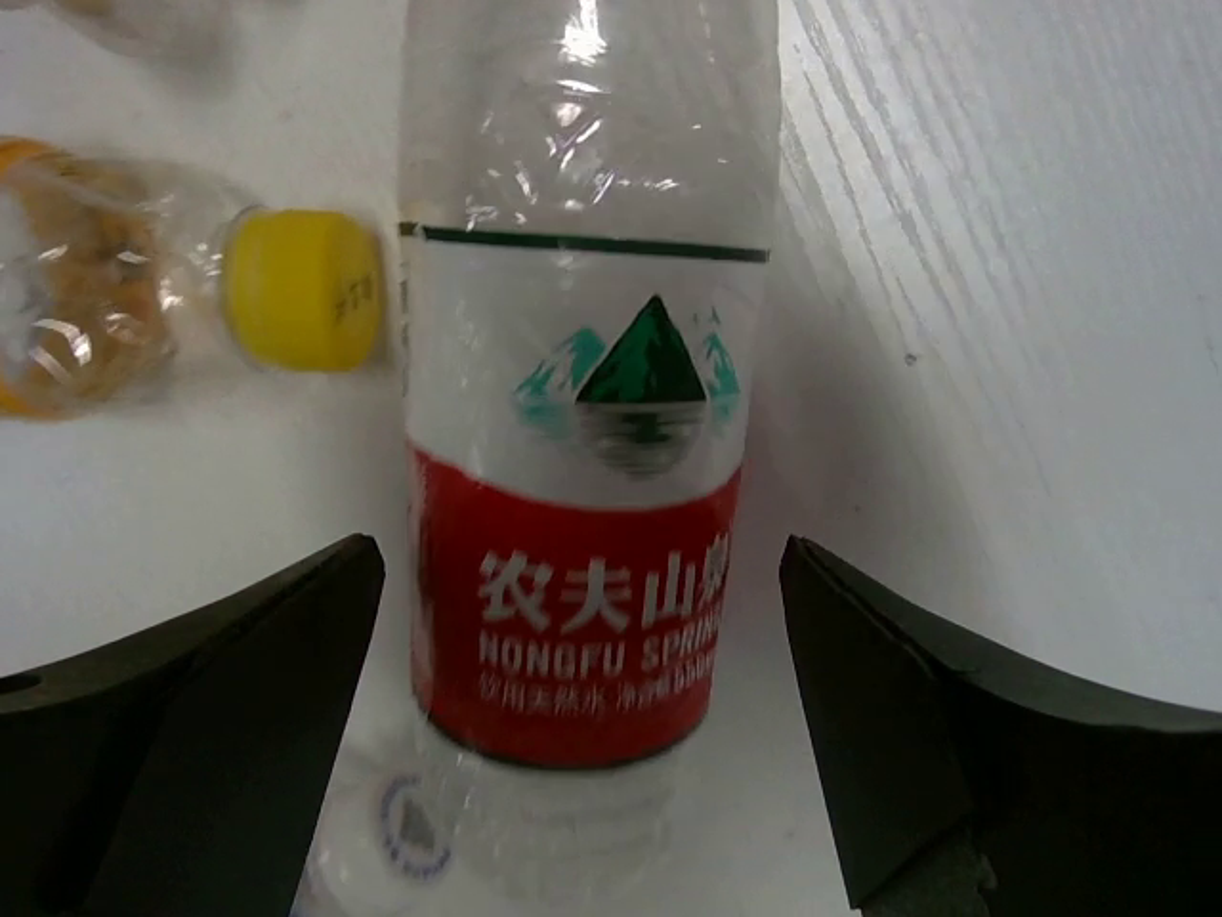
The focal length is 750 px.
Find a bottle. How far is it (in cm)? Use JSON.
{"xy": [587, 172], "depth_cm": 10.8}
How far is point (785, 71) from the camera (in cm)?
14.6
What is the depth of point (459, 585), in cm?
12.8
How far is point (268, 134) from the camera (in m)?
0.167
